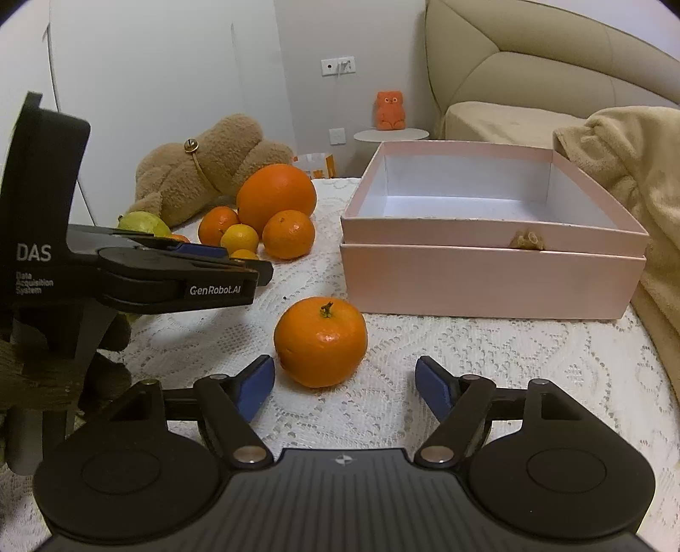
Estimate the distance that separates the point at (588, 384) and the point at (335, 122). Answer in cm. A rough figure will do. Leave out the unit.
167
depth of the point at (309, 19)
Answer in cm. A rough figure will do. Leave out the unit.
116
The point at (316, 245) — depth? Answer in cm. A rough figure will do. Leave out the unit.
29
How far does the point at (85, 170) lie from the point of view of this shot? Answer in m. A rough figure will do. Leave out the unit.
0.47
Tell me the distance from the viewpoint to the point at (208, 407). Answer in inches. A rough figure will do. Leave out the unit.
3
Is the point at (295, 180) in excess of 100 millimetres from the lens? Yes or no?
Yes.
